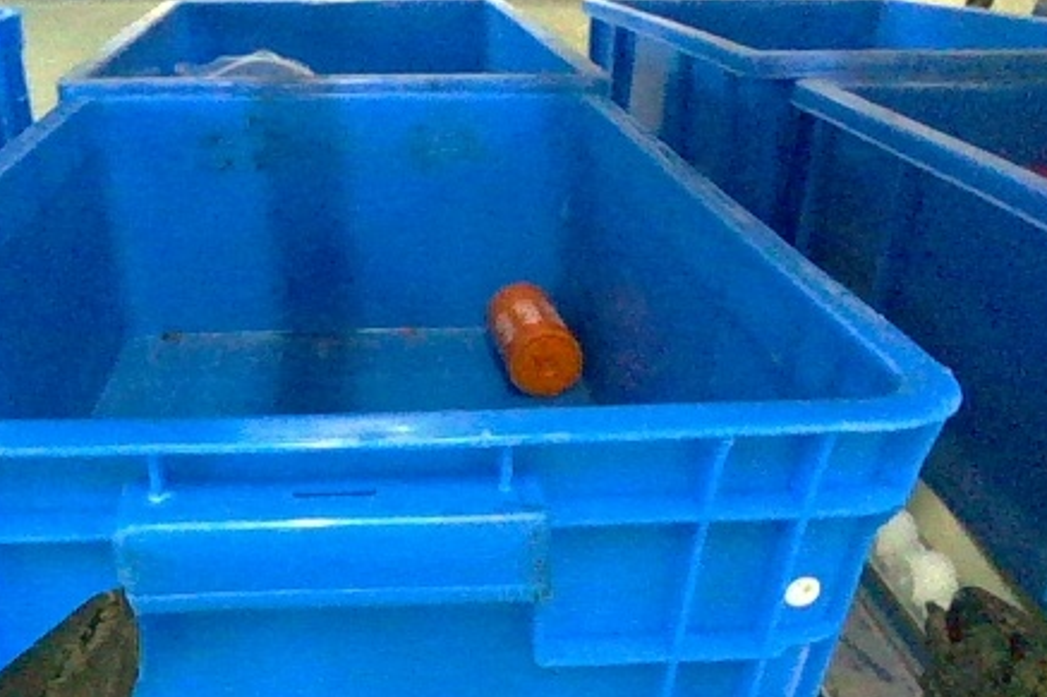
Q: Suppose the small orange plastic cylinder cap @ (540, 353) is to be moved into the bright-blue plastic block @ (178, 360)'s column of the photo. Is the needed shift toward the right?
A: No.
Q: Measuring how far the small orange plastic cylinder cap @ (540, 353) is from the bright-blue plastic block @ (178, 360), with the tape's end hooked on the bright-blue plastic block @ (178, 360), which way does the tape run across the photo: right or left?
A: Right.
